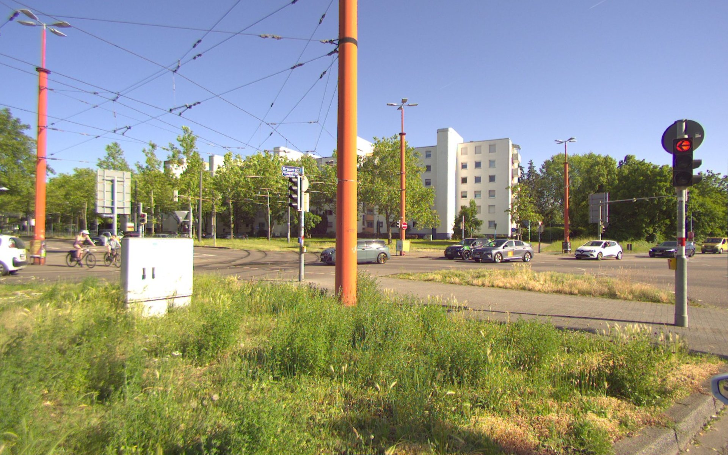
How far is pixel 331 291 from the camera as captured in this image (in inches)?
318

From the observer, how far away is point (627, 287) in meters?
9.80

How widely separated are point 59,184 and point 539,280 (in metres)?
74.7

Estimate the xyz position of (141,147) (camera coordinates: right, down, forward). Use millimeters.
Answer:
(-30115, -10684, 49986)

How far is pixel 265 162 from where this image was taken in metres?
53.5

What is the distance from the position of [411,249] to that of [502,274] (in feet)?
76.0

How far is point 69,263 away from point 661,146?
942 inches

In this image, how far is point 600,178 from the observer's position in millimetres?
73037

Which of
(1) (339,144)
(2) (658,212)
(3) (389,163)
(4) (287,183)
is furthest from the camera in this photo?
(2) (658,212)

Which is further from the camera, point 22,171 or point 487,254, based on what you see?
point 22,171

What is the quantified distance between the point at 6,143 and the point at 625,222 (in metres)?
93.7

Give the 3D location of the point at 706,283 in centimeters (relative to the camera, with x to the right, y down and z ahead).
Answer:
(1077, 162, 1184)

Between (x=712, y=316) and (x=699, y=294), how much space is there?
11.7 feet

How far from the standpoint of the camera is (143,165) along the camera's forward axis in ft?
165

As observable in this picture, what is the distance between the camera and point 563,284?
1049cm

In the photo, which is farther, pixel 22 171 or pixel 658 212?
pixel 658 212

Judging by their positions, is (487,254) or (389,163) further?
(389,163)

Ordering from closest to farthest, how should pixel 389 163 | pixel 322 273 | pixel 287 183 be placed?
1. pixel 287 183
2. pixel 322 273
3. pixel 389 163

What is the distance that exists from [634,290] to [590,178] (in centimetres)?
7624

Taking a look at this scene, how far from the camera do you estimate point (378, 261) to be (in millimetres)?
22126

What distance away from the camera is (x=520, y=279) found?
451 inches

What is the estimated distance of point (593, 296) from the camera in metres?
9.32

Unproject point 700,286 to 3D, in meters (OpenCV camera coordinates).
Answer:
(9.93, 1.60, 11.11)
